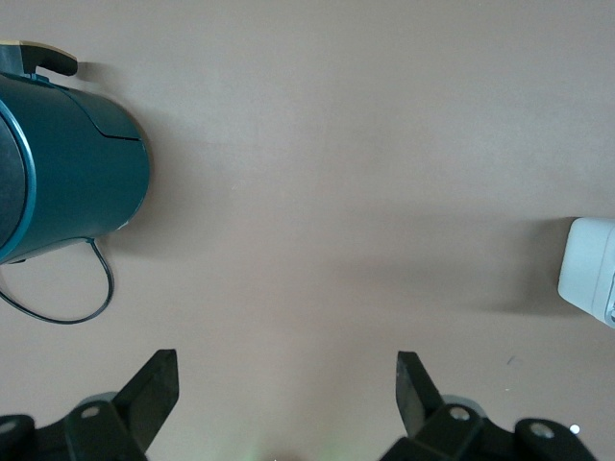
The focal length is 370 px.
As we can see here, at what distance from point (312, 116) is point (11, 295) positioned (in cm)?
61.6

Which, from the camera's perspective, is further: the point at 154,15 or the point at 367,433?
the point at 367,433

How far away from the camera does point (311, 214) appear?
2.026 ft

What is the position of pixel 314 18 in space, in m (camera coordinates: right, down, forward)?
(0.006, -0.329, 0.563)

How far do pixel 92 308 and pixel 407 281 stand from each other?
0.56 meters

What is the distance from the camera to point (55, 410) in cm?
70.0

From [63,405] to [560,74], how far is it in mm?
1033

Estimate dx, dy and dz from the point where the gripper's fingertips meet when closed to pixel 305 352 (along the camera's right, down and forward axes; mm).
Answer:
(1, 149, 499)

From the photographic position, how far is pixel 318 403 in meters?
0.68

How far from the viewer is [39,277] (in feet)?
2.13

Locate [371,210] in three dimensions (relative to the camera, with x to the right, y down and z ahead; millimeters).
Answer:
(100, -39, 614)

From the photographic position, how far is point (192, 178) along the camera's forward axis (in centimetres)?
61.2

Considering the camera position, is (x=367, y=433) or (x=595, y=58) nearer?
(x=595, y=58)

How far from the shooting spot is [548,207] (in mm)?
605

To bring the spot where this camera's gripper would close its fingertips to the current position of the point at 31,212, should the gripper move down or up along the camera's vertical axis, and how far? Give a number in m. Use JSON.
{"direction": "up", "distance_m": 0.084}

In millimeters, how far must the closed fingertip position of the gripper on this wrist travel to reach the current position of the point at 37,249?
400

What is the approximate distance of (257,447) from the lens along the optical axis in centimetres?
70.2

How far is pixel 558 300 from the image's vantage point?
2.076 feet

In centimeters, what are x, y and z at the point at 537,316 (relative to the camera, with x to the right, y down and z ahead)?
(39.3, 14.2, 63.9)

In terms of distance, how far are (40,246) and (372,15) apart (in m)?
0.55

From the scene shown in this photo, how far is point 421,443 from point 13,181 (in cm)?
42.9

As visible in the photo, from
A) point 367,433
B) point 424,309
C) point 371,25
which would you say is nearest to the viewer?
point 371,25

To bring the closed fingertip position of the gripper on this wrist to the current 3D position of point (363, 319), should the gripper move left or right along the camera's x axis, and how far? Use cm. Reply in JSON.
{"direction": "right", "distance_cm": 10.3}

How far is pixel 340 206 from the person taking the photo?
2.015 feet

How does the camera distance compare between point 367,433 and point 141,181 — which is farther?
point 367,433

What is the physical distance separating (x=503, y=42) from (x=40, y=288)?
0.87m

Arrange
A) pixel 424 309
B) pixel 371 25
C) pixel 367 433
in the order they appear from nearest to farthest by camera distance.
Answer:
pixel 371 25 → pixel 424 309 → pixel 367 433
